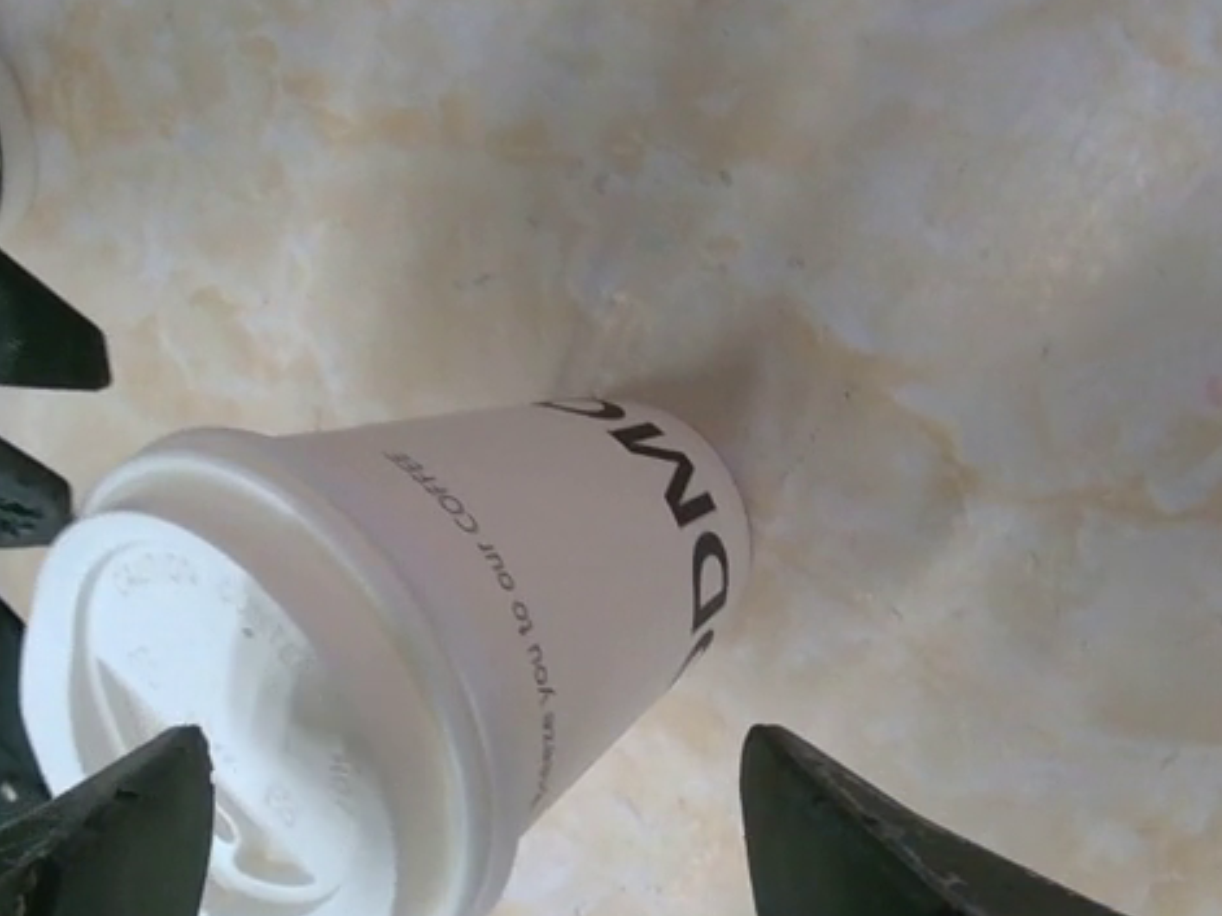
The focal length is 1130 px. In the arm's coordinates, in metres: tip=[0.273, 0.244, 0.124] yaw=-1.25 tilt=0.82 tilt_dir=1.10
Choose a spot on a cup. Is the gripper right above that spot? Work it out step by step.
Cup: pixel (444, 665)
Spot straight below the gripper: (476, 749)
Offset right in the picture ≈ -0.003 m
Offset up in the picture ≈ 0.012 m
Picture right, in the arm's axes = (cos(yaw), sin(yaw)) = (cos(-1.25), sin(-1.25)) = (0.315, -0.949)
Picture up, in the arm's axes = (-sin(yaw), cos(yaw)) = (0.949, 0.315)
Move = offset right × picture right + offset up × picture up = -0.003 × (0.315, -0.949) + 0.012 × (0.949, 0.315) = (0.010, 0.007) m
Target = tip + move = (0.273, 0.244) + (0.010, 0.007) = (0.283, 0.251) m
Distance to move = √(0.010² + 0.007²) = 0.012 m
Lined up (within 0.02 m)? 0.012 < 0.02, so yes
